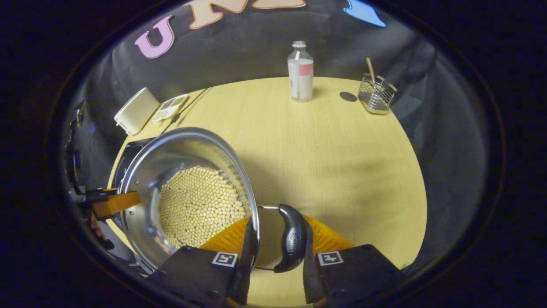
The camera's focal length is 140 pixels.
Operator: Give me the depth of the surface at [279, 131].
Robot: 27.9 centimeters
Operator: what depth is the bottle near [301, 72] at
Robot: 26.1 centimeters
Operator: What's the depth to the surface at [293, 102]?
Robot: 33.0 centimeters
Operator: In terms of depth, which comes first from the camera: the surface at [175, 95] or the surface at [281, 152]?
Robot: the surface at [281, 152]
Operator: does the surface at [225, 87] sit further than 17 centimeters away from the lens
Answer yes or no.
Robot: yes
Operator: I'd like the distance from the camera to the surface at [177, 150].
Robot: 20.0 centimeters
